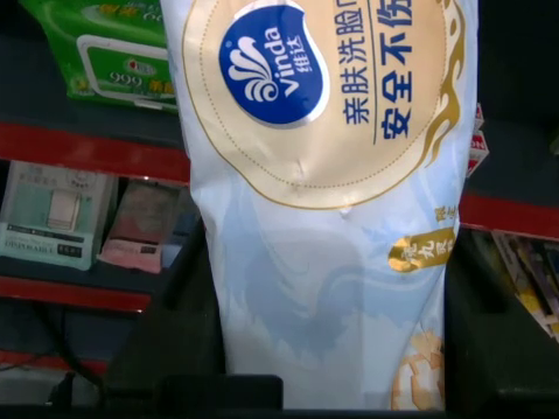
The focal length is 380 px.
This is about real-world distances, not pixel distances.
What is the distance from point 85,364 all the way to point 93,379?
2.11 inches

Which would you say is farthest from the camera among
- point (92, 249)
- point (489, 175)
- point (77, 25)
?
point (92, 249)

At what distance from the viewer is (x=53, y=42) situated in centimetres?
36.8

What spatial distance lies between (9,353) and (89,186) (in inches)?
24.48

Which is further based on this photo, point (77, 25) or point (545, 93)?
point (545, 93)

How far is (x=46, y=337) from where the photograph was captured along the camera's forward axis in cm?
104.9

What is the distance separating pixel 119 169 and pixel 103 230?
1.299ft

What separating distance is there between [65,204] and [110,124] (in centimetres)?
39.8

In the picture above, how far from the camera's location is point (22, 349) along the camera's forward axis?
3.390 ft

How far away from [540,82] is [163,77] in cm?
45.4

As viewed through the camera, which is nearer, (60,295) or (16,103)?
(16,103)

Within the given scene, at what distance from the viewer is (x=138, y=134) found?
413 millimetres

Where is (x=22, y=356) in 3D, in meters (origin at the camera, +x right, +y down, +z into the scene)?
(-0.686, 0.394, 1.035)

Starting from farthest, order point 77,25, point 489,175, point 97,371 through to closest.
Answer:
point 97,371
point 489,175
point 77,25

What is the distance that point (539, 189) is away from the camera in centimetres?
44.7

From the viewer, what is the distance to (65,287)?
74.2 centimetres

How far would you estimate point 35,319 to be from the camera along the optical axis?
106.4 cm

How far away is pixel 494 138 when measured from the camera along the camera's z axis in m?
0.489

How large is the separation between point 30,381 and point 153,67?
107.3cm

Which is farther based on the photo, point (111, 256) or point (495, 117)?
point (111, 256)

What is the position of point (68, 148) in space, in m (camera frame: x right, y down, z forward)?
(-0.224, -0.064, 0.411)

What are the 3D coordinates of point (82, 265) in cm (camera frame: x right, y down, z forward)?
(-37.8, 10.8, 74.1)

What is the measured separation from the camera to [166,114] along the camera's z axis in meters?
0.432
